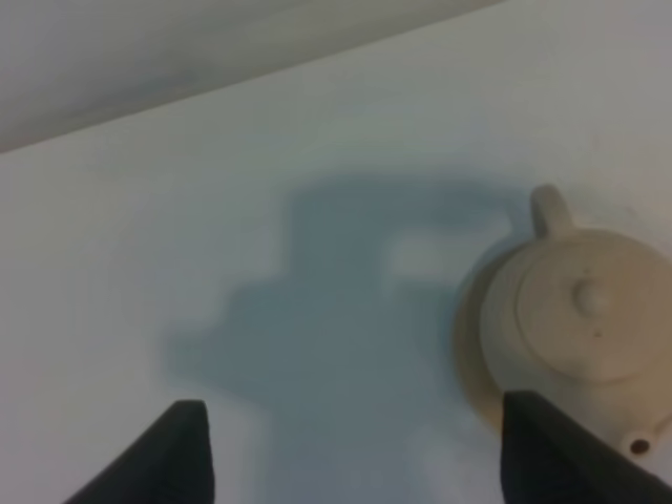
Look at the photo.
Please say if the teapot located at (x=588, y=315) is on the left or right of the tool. Right
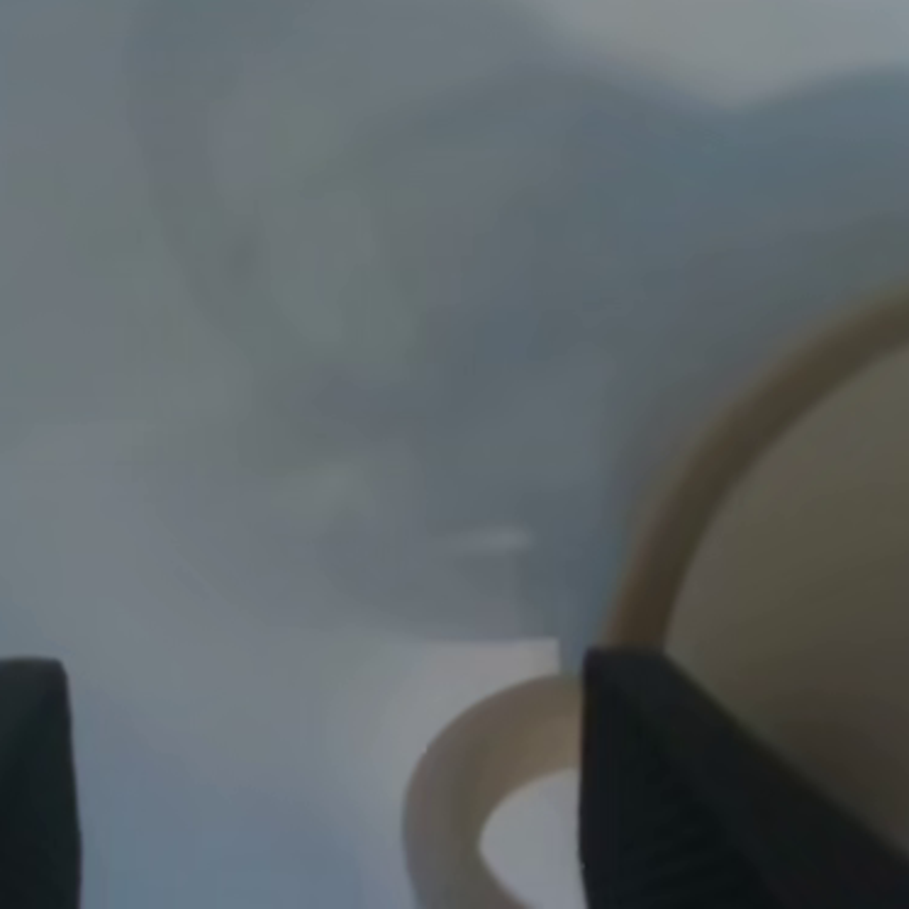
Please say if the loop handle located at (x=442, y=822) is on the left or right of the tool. Right
